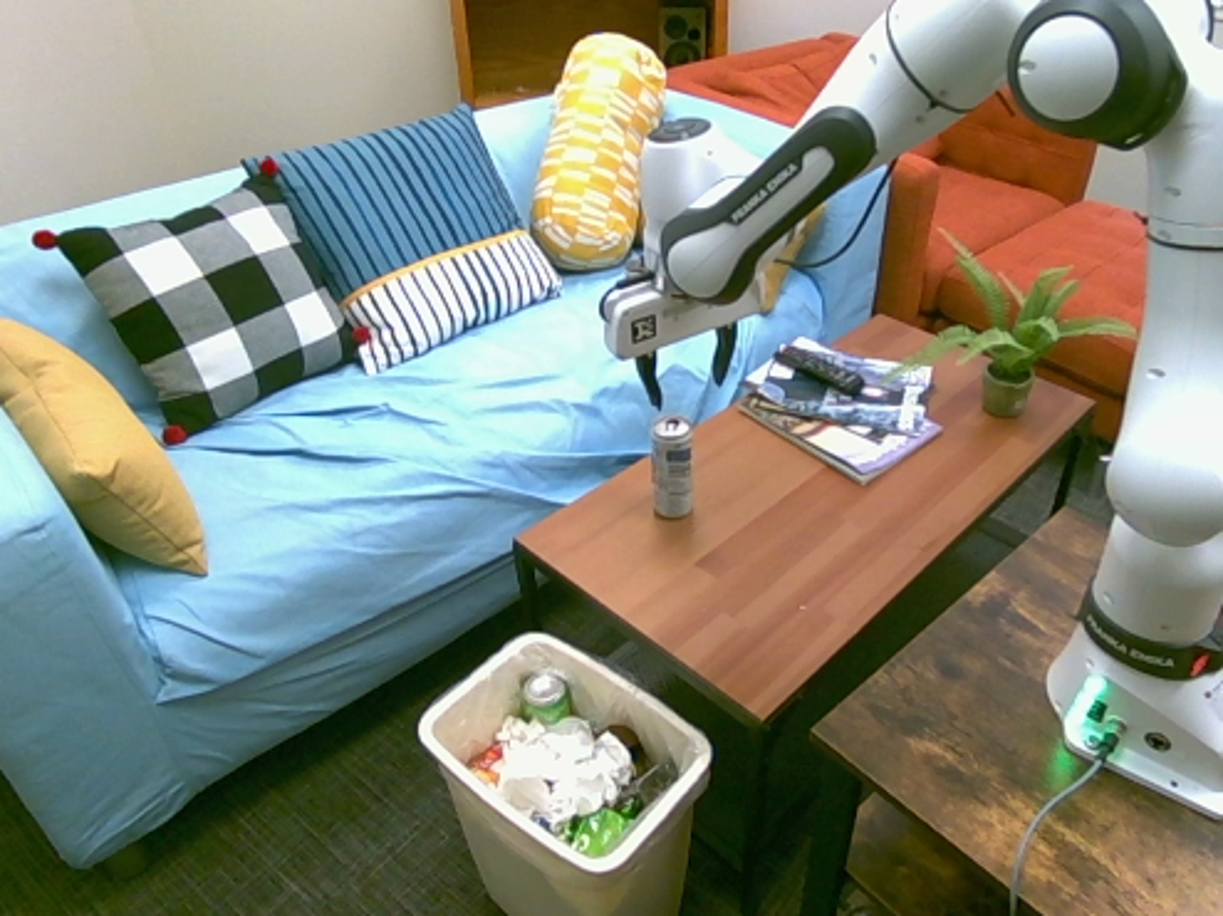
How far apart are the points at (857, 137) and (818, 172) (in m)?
0.045
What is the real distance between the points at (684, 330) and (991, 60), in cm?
48.7
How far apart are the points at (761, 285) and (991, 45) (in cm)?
45.6
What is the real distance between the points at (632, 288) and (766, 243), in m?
0.237
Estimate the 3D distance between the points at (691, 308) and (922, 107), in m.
0.399
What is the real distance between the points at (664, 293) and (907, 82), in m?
0.391
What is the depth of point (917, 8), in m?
0.762
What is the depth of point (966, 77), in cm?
76.8
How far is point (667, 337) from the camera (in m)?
1.133
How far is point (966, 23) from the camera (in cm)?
73.9
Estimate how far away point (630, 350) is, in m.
1.114
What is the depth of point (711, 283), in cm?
93.0
